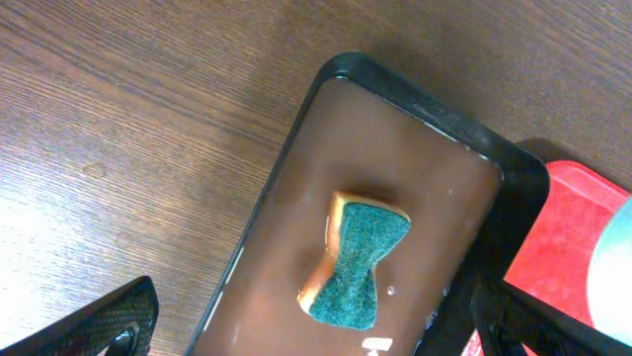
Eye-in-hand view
- is it lined up with the sponge at column 367, row 222 within 4.8 centimetres or not
- No.
- remaining TCP advance to the sponge at column 367, row 222? Spell it out.
- Eleven centimetres.
